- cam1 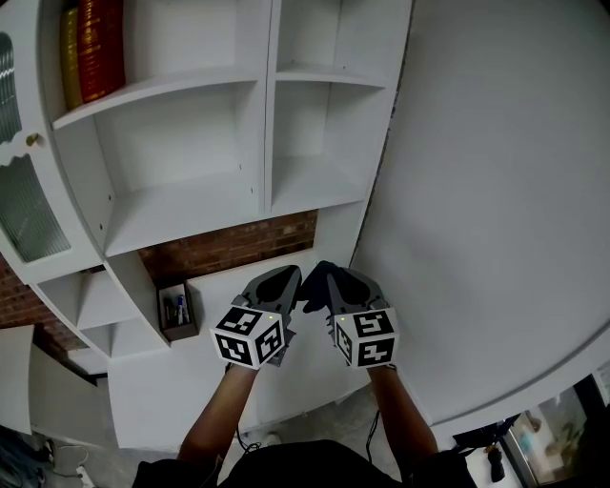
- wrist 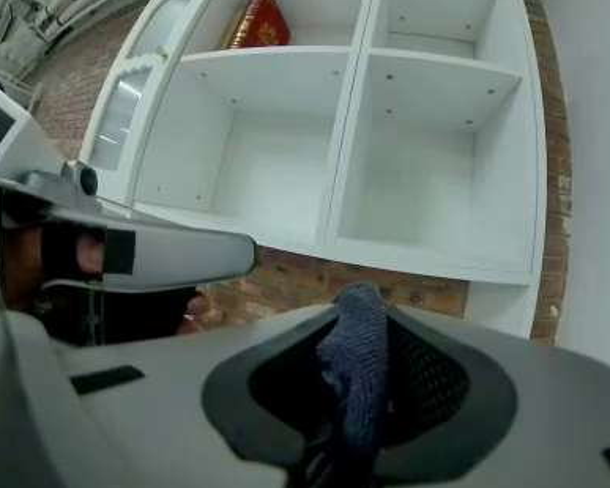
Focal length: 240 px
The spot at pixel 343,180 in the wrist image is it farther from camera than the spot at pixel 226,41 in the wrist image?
no
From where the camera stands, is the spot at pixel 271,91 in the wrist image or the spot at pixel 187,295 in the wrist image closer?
spot at pixel 187,295 in the wrist image
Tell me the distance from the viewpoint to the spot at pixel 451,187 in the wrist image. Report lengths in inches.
18.2
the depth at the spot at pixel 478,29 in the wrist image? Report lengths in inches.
13.4
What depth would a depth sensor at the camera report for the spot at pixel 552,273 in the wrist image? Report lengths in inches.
16.9
